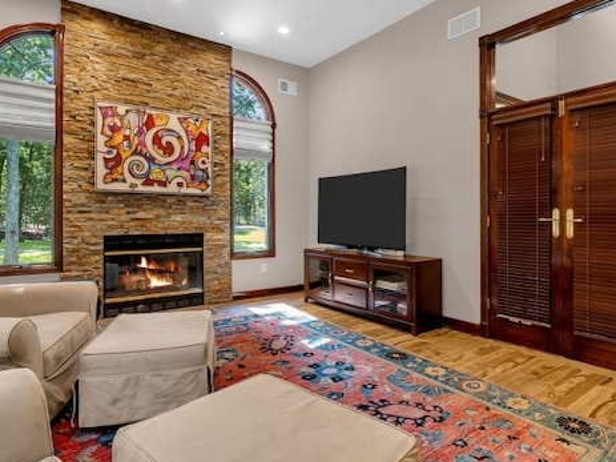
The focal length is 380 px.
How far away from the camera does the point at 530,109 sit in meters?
2.94

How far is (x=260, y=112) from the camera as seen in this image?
17.0 feet

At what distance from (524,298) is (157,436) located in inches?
114

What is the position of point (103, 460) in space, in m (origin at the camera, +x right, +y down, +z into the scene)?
(-0.90, 1.01, 1.78)

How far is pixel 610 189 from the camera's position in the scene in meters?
2.52

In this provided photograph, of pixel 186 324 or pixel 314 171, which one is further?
pixel 314 171

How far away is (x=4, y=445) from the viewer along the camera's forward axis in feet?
3.64

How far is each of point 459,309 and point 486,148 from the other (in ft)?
4.90

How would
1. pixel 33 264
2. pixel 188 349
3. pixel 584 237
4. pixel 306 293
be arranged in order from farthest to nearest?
pixel 306 293, pixel 33 264, pixel 584 237, pixel 188 349

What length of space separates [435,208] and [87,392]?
3115mm

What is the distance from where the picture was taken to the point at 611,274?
99.5 inches

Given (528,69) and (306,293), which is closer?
(528,69)

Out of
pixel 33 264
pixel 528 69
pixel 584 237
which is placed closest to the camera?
pixel 584 237

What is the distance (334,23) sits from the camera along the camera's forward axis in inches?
164

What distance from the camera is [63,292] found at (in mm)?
2596

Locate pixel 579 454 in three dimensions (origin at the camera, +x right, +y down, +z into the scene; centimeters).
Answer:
(122, 100, 167)

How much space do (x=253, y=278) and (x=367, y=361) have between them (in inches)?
102

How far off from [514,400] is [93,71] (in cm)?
469

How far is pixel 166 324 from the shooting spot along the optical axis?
2388 mm

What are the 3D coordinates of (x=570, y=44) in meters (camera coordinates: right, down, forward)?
(2.27, -1.61, 3.12)

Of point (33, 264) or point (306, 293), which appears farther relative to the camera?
point (306, 293)

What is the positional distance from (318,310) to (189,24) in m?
3.51

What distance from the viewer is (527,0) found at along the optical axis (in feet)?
9.72
